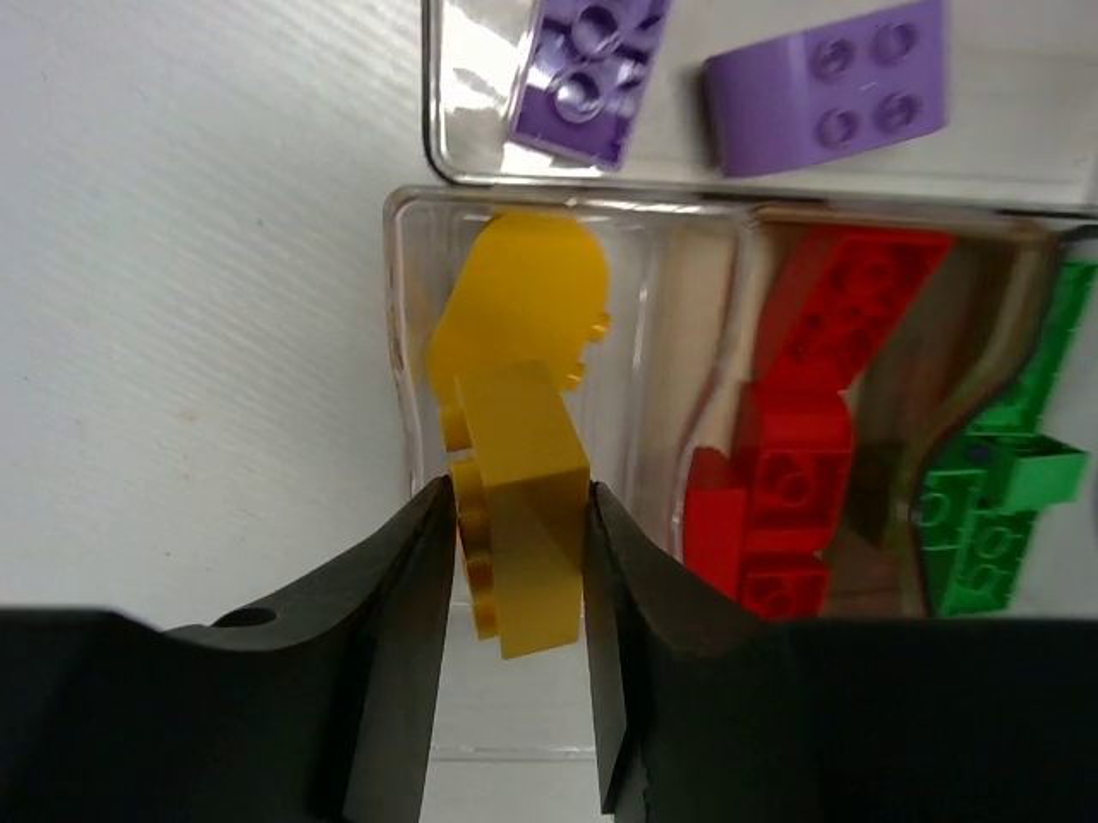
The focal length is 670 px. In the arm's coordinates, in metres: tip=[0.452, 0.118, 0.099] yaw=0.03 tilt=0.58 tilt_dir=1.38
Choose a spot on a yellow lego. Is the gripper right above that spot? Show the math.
Yellow lego: pixel (524, 480)
Spot straight below the gripper: (521, 496)
Offset right in the picture ≈ -0.001 m
Offset up in the picture ≈ 0.010 m
Picture right, in the arm's axes = (cos(yaw), sin(yaw)) = (cos(0.03), sin(0.03)) = (1.000, 0.030)
Picture up, in the arm's axes = (-sin(yaw), cos(yaw)) = (-0.030, 1.000)
Move = offset right · picture right + offset up · picture up = -0.001 · (1.000, 0.030) + 0.010 · (-0.030, 1.000) = (-0.001, 0.010) m
Target = tip + move = (0.452, 0.118) + (-0.001, 0.010) = (0.451, 0.128) m
Distance to move = √((-0.001)² + 0.010²) = 0.010 m
Lined up (within 0.02 m)? 0.010 < 0.02, so yes
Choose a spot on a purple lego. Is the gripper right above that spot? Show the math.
Purple lego: pixel (841, 90)
Spot straight below the gripper: (521, 496)
Offset right in the picture ≈ 0.084 m
Offset up in the picture ≈ 0.089 m
Picture right, in the arm's axes = (cos(yaw), sin(yaw)) = (cos(0.03), sin(0.03)) = (1.000, 0.030)
Picture up, in the arm's axes = (-sin(yaw), cos(yaw)) = (-0.030, 1.000)
Move = offset right · picture right + offset up · picture up = 0.084 · (1.000, 0.030) + 0.089 · (-0.030, 1.000) = (0.081, 0.092) m
Target = tip + move = (0.452, 0.118) + (0.081, 0.092) = (0.533, 0.210) m
Distance to move = √(0.081² + 0.092²) = 0.123 m
Lined up (within 0.02 m)? 0.123 ≥ 0.02, so no
